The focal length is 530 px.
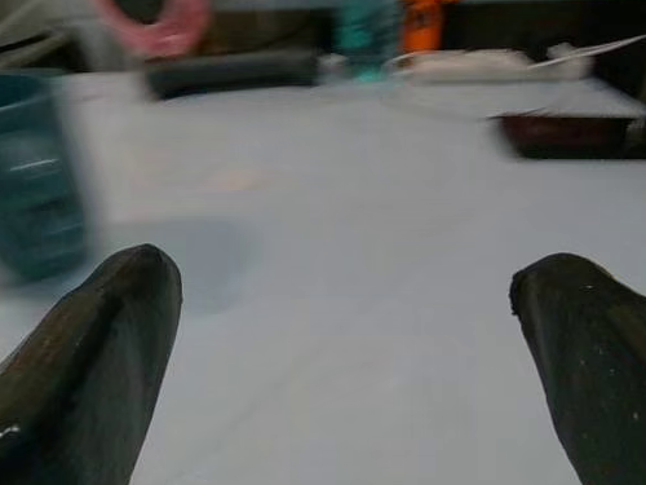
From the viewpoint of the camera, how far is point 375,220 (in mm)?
318

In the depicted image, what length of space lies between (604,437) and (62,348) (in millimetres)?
75

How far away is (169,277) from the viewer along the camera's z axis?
9.4 cm

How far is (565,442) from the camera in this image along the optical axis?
8.7 cm

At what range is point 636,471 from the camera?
69mm

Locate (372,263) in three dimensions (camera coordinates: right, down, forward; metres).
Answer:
(0.026, 0.011, 0.277)

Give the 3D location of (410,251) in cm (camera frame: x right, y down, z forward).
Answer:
(4.7, 0.5, 28.6)

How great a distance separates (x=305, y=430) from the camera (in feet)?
0.611

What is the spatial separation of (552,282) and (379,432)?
11.5 centimetres

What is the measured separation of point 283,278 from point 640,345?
20.8 centimetres

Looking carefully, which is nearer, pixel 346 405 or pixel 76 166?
pixel 346 405

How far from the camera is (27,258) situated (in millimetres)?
258

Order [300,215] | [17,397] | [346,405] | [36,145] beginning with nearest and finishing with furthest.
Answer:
1. [17,397]
2. [346,405]
3. [36,145]
4. [300,215]

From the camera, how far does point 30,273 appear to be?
26.5 cm

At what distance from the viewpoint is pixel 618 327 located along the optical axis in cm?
7.2

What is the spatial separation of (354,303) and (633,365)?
0.182m

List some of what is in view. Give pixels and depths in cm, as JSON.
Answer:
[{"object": "mug", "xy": [13, 175], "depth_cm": 23.2}]

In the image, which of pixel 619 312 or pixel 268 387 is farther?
pixel 268 387
